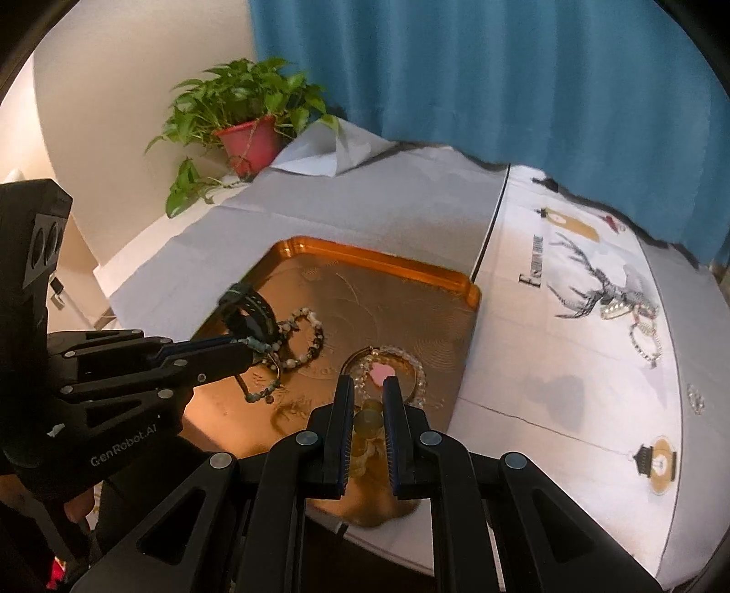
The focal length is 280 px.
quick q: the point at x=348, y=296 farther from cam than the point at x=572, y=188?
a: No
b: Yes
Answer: a
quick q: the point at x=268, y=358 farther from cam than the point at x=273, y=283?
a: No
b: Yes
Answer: a
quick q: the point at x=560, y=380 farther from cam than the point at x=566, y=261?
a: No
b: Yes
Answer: a
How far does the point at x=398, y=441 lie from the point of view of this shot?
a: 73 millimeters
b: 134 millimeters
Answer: a
